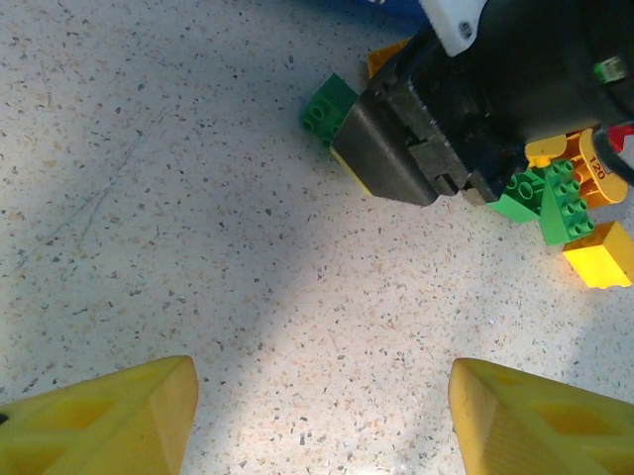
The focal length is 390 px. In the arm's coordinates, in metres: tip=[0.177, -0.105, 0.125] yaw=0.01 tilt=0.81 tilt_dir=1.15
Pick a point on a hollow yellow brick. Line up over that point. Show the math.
Hollow yellow brick: at (601, 257)
Spot straight below the gripper: (231, 354)
Error right in the image ≈ 0.267 m
Error up in the image ≈ 0.066 m
Image right, in the arm's axes = (cos(yaw), sin(yaw)) = (cos(0.01), sin(0.01)) = (1.000, 0.010)
Image up, in the arm's axes = (-sin(yaw), cos(yaw)) = (-0.010, 1.000)
Move = error right * image right + error up * image up = 0.267 * (1.000, 0.010) + 0.066 * (-0.010, 1.000) = (0.266, 0.069) m
Target = tip + move = (0.177, -0.105) + (0.266, 0.069) = (0.443, -0.036) m
Length of the move = sqrt(0.266^2 + 0.069^2) = 0.275 m
Lined up before the move (within 0.02 m)? 0.275 >= 0.02, so no
